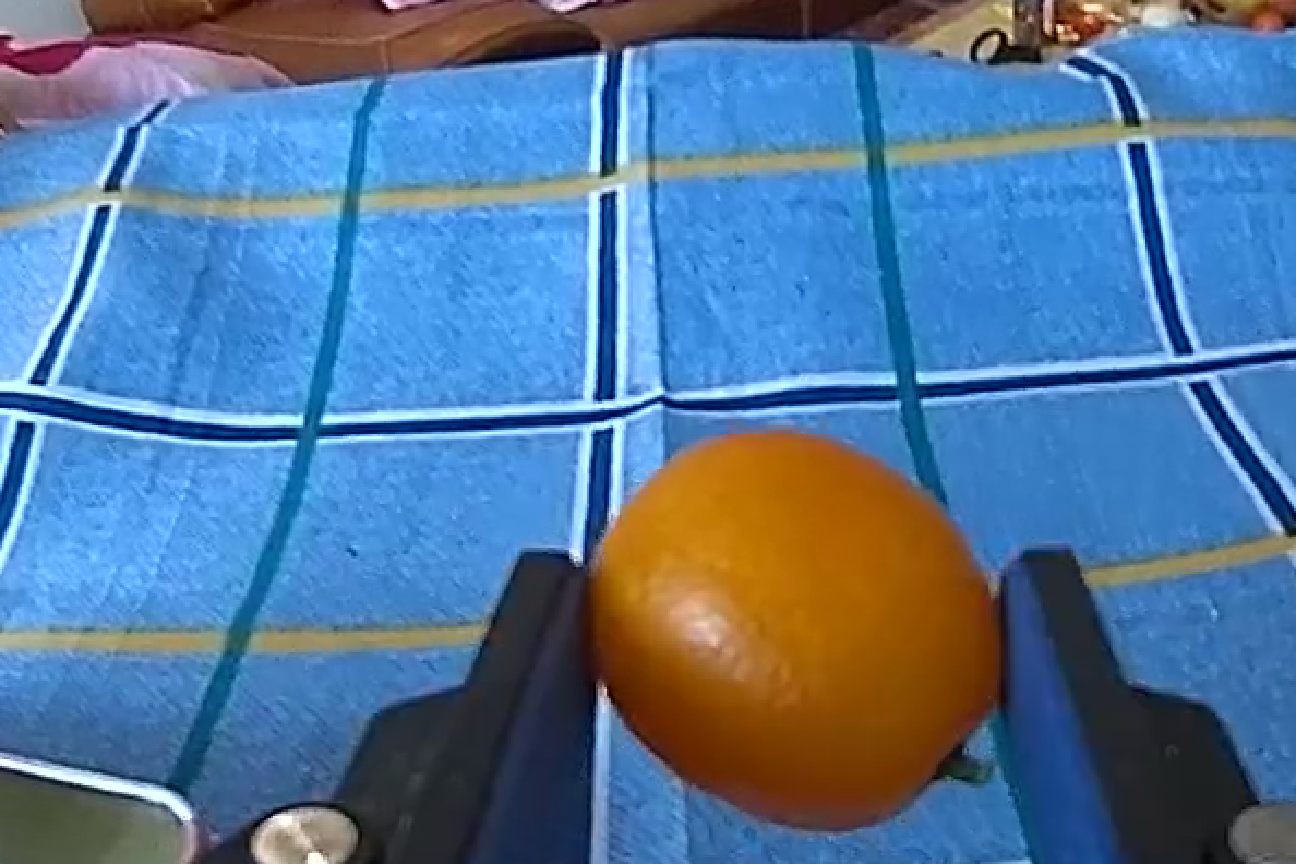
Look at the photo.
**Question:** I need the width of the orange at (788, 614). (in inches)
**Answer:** roughly 1.4in

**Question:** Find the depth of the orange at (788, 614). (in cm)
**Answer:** roughly 10.9cm

